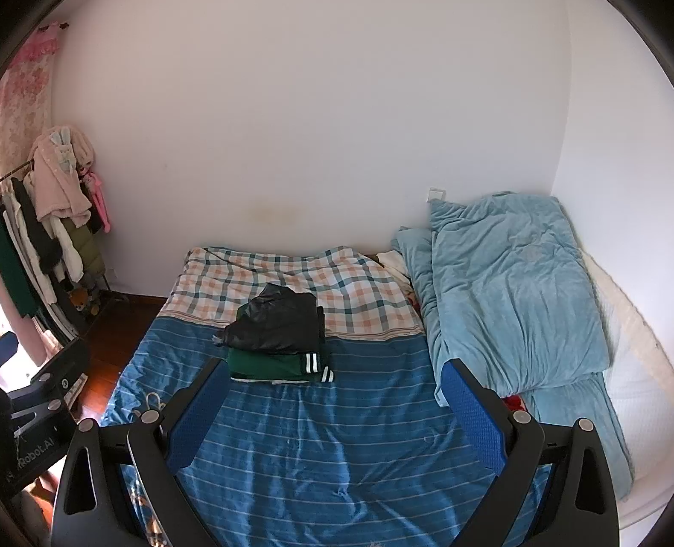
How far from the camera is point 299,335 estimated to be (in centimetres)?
94.5

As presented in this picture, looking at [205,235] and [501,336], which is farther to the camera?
[205,235]

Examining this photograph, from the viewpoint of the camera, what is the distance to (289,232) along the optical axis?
1651mm

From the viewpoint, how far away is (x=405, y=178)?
4.785 feet

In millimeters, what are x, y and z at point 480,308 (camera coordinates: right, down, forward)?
(710, 170, 1157)

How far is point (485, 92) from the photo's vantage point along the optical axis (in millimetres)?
1077

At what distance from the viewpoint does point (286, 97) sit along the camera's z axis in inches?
44.02

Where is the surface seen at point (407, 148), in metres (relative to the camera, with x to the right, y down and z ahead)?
(0.397, -0.709, 1.336)

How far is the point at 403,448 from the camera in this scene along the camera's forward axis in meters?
0.765

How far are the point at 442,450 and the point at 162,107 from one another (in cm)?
213.2

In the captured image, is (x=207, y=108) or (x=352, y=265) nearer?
(x=207, y=108)

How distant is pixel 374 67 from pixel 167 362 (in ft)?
5.443

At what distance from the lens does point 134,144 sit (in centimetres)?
112.3

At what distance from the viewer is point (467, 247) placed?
4.648 ft

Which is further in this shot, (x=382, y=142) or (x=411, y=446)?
(x=382, y=142)

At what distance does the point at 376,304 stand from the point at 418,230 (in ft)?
1.945

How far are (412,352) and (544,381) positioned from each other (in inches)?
27.13
